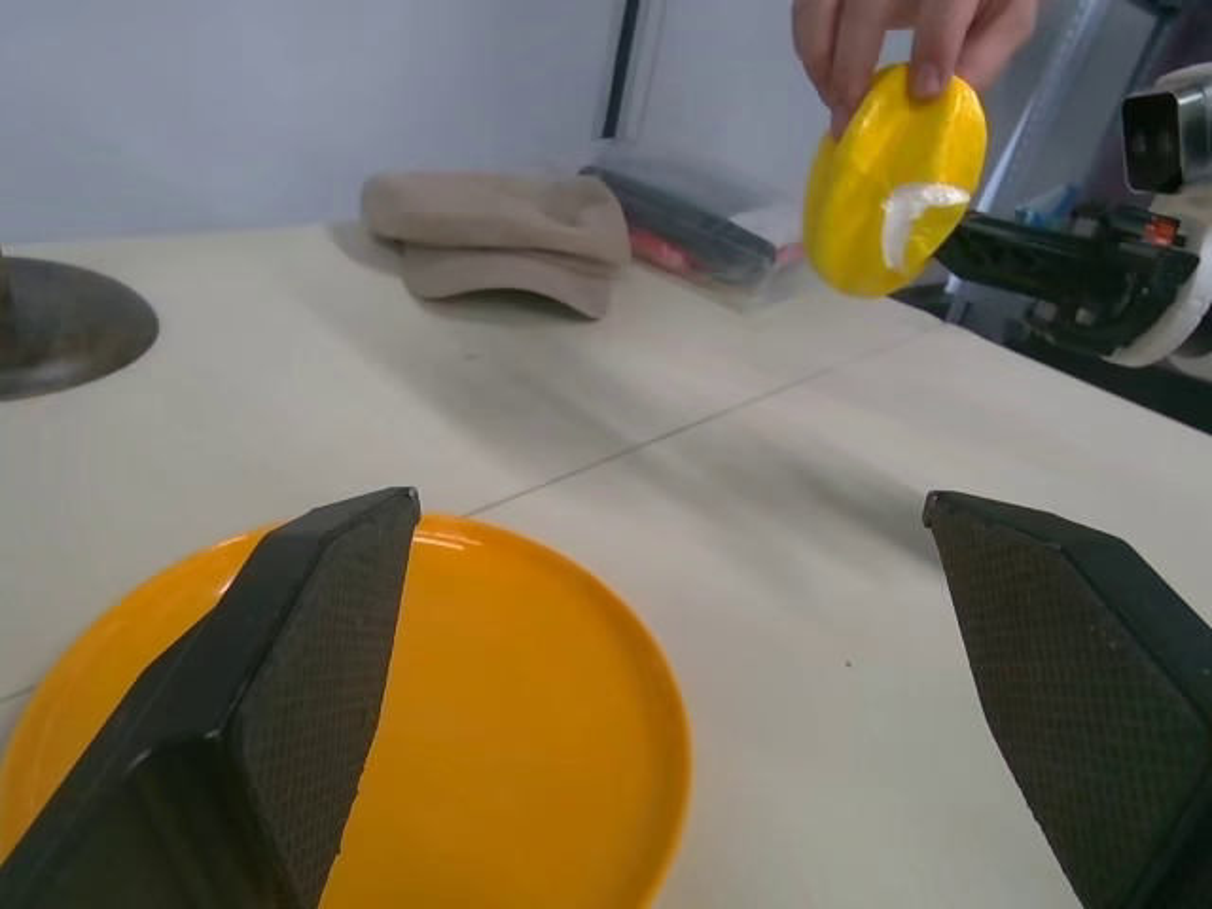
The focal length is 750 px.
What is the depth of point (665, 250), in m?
0.71
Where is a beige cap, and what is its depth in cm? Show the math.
Location: (478, 231)
Opposite edges: (387, 240), (629, 248)
Size in the image = √((629 - 387)² + (248 - 240)²) = 242 px
Actual size ≈ 19.3 cm
Depth = focal length × actual size / size in the image = 750 × 19.3 / 242 = 59.8 cm
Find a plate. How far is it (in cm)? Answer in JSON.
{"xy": [527, 775], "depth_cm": 24.1}
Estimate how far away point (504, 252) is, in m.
0.56
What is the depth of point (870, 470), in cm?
46.2
